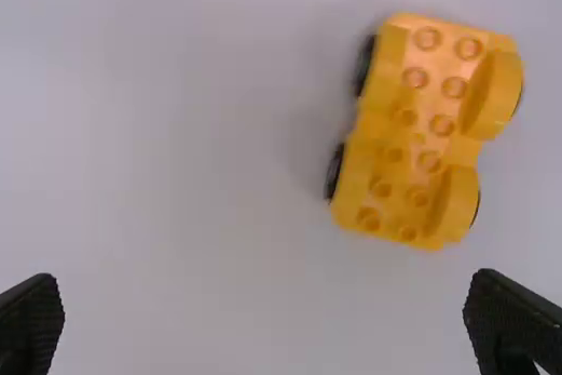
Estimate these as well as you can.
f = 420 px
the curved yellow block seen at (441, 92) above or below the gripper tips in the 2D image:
above
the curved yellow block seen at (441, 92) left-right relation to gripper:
right
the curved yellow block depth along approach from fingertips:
8 centimeters
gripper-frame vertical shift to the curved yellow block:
up by 2 centimeters
